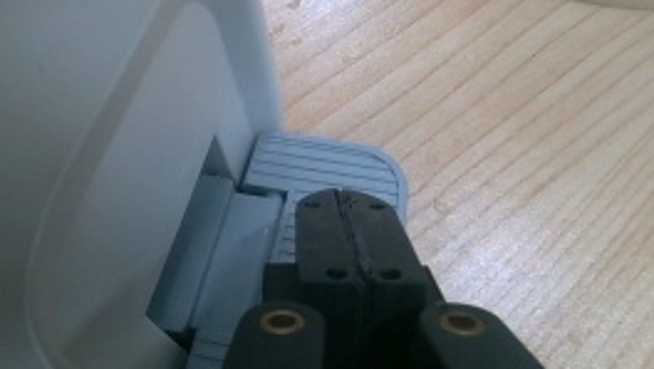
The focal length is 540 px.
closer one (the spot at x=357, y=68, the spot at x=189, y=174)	the spot at x=189, y=174
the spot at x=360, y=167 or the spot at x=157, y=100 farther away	the spot at x=360, y=167
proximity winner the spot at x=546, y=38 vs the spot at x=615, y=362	the spot at x=615, y=362
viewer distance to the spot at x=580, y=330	11.3 centimetres
